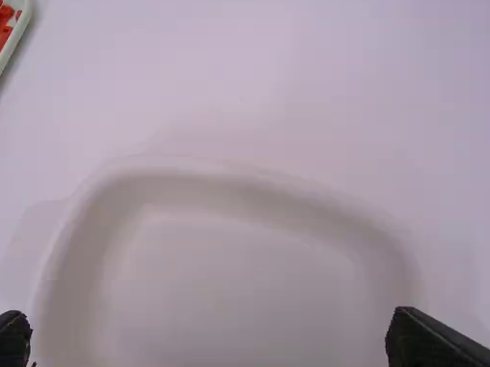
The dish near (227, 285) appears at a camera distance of 220 mm.
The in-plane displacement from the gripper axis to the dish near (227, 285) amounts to 10 mm right and 72 mm down.
